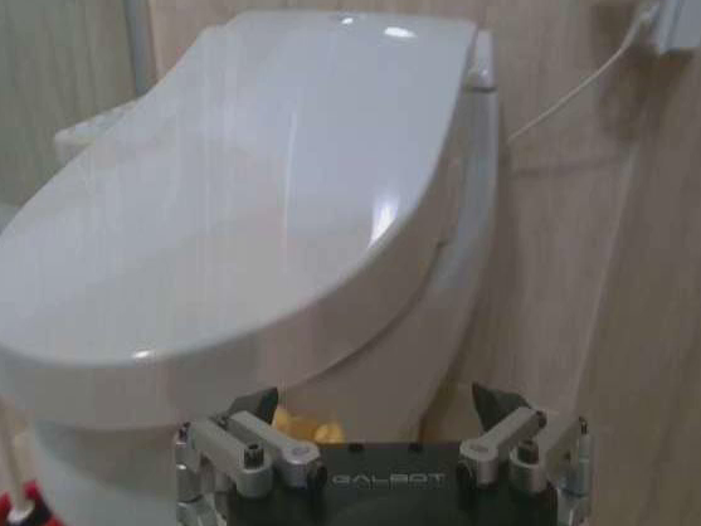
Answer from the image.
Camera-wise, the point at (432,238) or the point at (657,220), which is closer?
The point at (432,238)
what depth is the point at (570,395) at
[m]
0.751 m
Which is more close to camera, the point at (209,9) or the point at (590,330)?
The point at (590,330)
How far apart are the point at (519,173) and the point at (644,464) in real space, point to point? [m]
0.397 m
